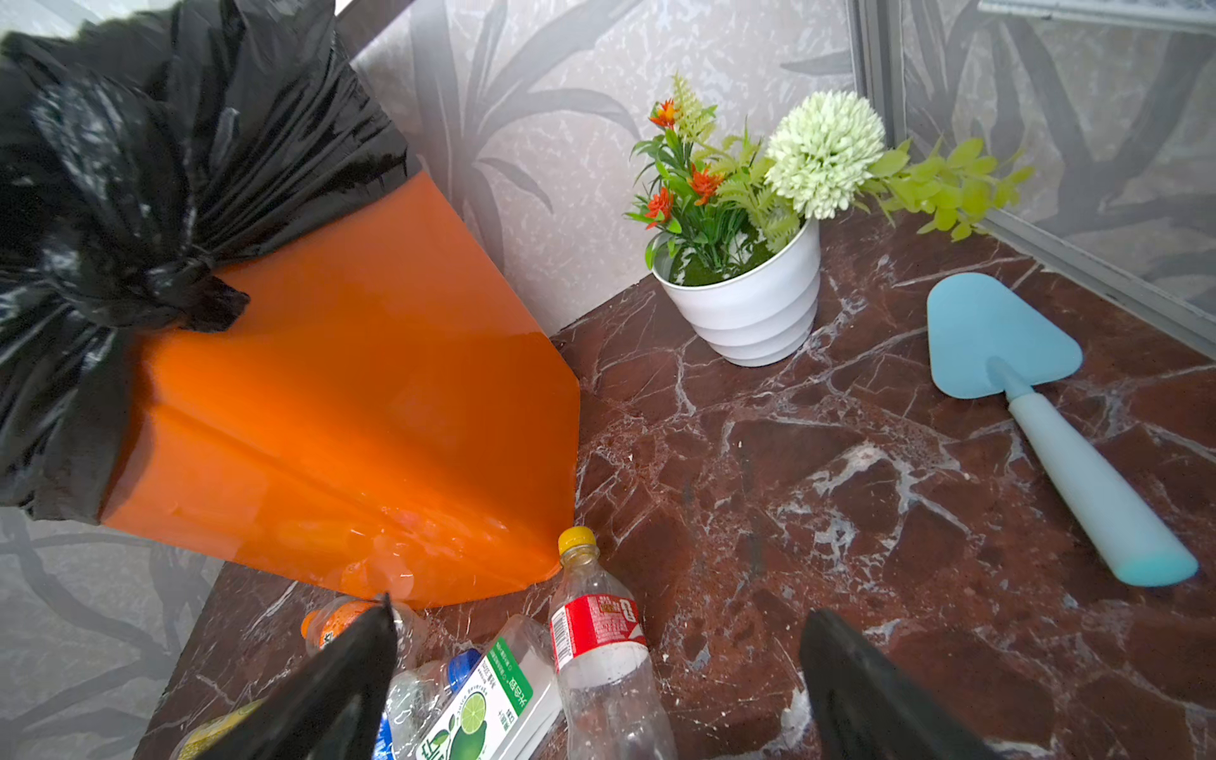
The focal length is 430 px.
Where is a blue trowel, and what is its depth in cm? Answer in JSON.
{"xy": [998, 349], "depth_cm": 28.8}
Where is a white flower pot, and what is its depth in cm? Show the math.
Location: (753, 312)
Edge pixels: (687, 319), (818, 284)
Apparent span = sqrt((818 - 687)^2 + (319 - 284)^2) = 136 px
Real span: about 10.1 cm
Distance = focal length * real span / apparent span = 430 * 10.1 / 136 = 31.9 cm
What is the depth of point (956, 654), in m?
0.224
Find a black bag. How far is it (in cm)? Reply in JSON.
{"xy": [166, 90], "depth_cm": 16.8}
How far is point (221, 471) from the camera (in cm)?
22.7
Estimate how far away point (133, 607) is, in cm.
67.8
